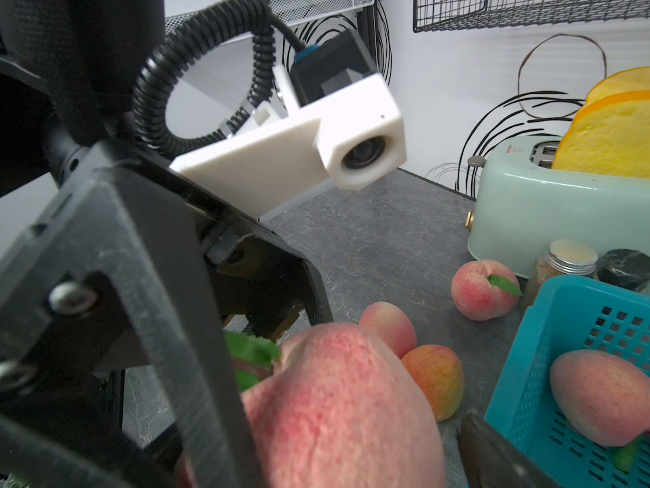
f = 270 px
How far away from the viewer does the small jar located at (567, 261) sit?
0.282 metres
Depth comparison between point (19, 47) and the leafed peach located at (481, 289): which is farther?
the leafed peach located at (481, 289)
Depth estimate for point (588, 79), please.
0.398 metres
Who is nearer to the camera, point (564, 471) or point (353, 333)?
point (353, 333)
For this photo, is point (408, 405) or point (644, 60) closer to the camera?
point (408, 405)
From where this photo was taken, how far away is point (90, 358)?
0.071 metres
Can you measure the small jar located at (567, 261) to the leafed peach located at (481, 289)?
0.088 metres
